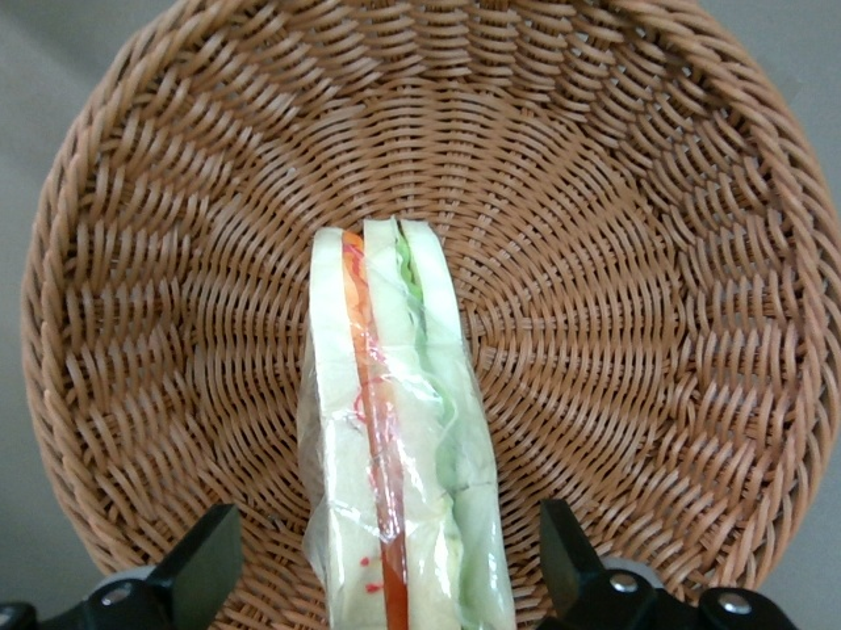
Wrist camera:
tool tip to the basket weave (m)	0.156
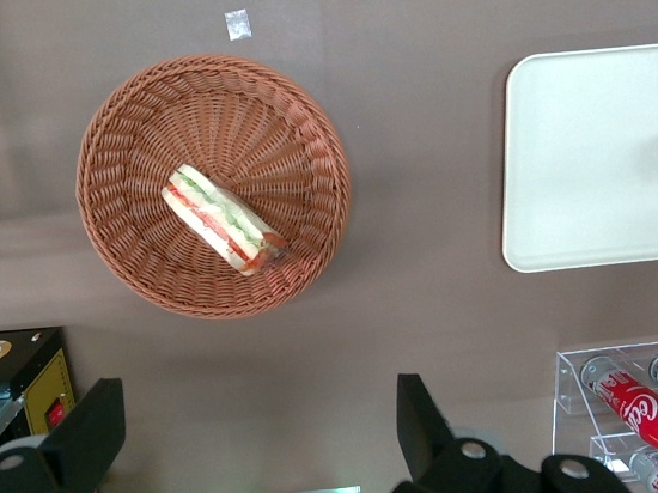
tool tip to the sandwich near (214, 212) (m)	0.327
